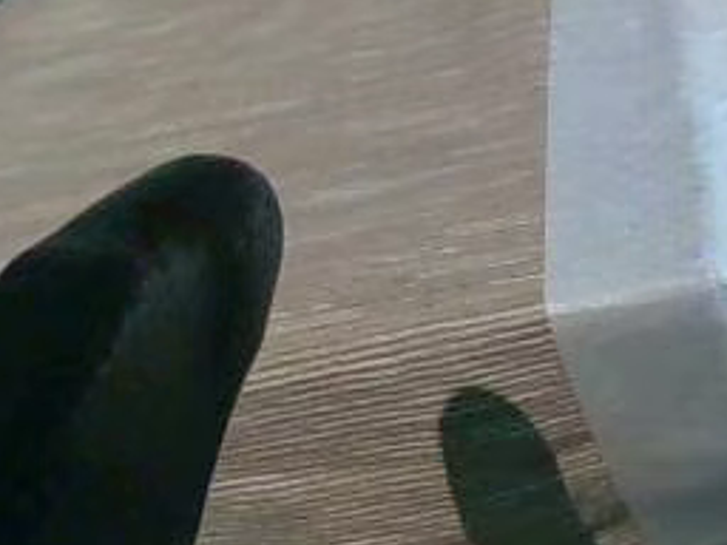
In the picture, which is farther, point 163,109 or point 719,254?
point 163,109

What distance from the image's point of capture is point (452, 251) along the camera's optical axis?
0.552 ft

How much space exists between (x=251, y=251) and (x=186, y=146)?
0.13 m

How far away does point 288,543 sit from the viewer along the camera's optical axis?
0.583ft

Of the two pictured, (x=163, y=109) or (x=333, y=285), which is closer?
(x=333, y=285)

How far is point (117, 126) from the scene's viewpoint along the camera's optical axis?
0.810 feet

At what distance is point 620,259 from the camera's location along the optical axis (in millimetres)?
152

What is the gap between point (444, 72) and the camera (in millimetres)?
212

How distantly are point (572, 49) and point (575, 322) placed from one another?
0.07m

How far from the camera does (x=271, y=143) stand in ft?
0.71

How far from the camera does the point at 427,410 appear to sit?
6.31 inches

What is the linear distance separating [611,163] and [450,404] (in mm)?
44

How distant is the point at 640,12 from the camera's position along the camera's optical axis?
0.20 m

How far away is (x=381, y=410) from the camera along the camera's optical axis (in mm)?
162

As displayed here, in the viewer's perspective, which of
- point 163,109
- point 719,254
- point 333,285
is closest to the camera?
point 719,254

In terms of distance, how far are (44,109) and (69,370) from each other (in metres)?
0.21

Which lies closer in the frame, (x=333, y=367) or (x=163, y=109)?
(x=333, y=367)

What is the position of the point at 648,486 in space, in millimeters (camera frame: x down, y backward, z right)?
(30, -160, 40)

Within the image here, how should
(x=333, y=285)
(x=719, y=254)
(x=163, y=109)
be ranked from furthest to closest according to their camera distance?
1. (x=163, y=109)
2. (x=333, y=285)
3. (x=719, y=254)

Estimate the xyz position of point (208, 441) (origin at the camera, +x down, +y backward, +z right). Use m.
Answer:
(0.013, -0.096, -0.012)

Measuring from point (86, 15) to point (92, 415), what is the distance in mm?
257

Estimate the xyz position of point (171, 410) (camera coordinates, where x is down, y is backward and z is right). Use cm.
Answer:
(0.9, -8.7, -1.3)

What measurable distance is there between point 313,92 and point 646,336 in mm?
102
